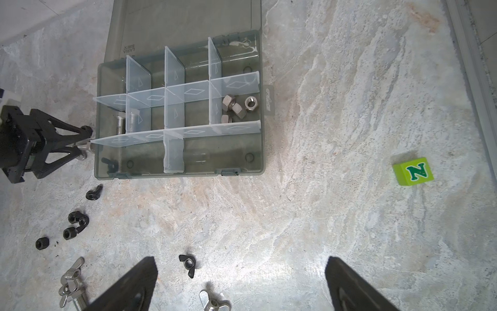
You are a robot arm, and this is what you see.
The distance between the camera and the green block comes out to 225mm.
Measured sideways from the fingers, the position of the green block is 227mm to the right.
